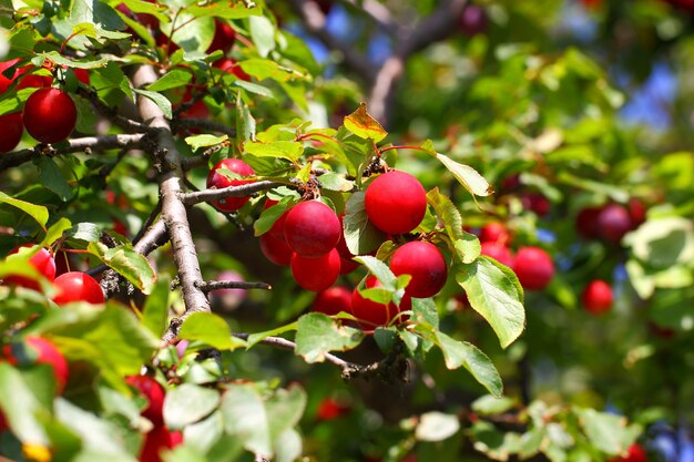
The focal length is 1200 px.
Along the camera's viewing axis, the green leaf at (x=495, y=297) is 55.8 cm out.
The distance between the lens and the thin twig at (x=227, y=192) is 56.4 cm.
The cluster of plum at (x=329, y=249) is at a depth of 55.2 cm.
From the green leaf at (x=495, y=297) to the cluster of plum at (x=329, y=249) it is 8.0 cm.
The distance between the lens and pixel (x=277, y=147) is 56.4 cm.
The z-distance from the camera to pixel (x=79, y=369) is 45.6 cm.
Straight-line distance, the thin twig at (x=227, y=192) to pixel (x=361, y=235): 6.7 cm.
In the real scene, pixel (x=43, y=126) and pixel (x=277, y=147) are separated by 11.4 cm, point to point.
